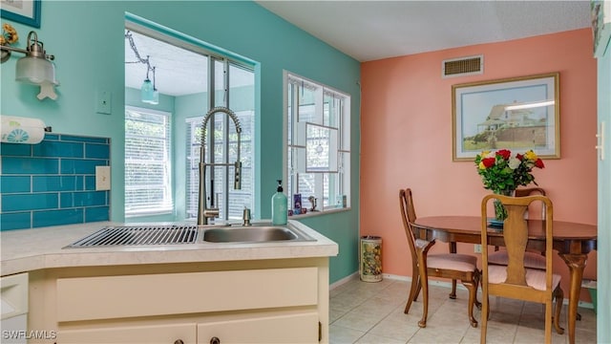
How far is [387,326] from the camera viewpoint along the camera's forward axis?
9.34 feet

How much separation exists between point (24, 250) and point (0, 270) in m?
0.14

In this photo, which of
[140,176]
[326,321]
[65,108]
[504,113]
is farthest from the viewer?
[140,176]

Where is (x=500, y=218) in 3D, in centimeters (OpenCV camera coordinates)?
(149, 35, 286)

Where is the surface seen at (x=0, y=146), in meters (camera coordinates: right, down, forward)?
(-1.23, -0.10, 1.51)

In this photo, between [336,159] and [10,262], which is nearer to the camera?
[10,262]

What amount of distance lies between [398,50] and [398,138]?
94 cm

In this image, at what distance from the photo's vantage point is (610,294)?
111cm

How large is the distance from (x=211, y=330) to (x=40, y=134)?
1073 mm

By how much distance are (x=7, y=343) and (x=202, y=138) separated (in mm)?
1054

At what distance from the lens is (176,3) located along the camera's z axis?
2.26 meters

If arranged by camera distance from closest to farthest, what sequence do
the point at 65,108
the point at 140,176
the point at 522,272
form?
1. the point at 65,108
2. the point at 522,272
3. the point at 140,176

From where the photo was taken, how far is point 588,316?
3074 mm

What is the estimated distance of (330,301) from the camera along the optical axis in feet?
11.2

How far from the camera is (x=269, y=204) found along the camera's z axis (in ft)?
9.93

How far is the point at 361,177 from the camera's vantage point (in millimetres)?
4418

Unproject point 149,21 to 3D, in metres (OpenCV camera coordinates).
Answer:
(-0.89, -0.85, 2.13)

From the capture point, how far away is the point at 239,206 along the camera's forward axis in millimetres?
3195

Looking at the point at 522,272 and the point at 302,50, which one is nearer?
the point at 522,272

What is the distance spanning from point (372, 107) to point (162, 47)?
91.4 inches

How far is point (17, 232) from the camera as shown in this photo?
1.50 meters

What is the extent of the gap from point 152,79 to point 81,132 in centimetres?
289

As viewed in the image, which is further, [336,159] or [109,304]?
[336,159]
